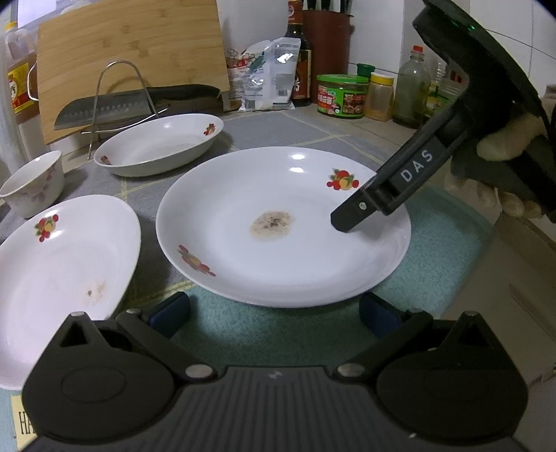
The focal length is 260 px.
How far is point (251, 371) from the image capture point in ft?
0.192

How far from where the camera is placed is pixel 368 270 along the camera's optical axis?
0.149m

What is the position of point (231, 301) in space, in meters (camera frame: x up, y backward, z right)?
(-0.042, -0.152, -0.027)

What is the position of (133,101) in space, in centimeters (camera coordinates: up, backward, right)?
(21.5, -33.7, -23.1)

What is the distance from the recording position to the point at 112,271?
0.157m

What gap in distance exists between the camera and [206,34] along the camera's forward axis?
1.190ft

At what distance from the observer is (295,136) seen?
35.8 cm

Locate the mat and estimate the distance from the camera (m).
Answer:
(278, 330), 0.137 m

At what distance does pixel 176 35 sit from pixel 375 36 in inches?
16.23

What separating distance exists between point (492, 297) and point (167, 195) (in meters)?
0.265

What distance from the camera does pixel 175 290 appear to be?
156mm

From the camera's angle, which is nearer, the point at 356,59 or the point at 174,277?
the point at 174,277

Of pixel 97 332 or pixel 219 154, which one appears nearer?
pixel 97 332

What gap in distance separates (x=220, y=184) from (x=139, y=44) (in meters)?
0.350

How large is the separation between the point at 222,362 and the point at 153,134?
1.164 feet

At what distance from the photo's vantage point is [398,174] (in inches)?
4.72

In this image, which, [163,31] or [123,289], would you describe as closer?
[123,289]

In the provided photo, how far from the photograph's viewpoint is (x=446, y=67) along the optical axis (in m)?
0.409
